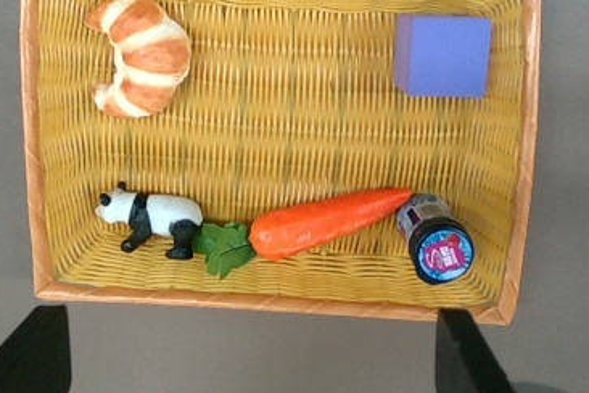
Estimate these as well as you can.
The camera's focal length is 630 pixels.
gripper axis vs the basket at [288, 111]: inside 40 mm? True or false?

true

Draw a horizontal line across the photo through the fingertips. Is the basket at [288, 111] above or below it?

above

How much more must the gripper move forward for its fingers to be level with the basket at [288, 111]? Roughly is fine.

roughly 381 mm

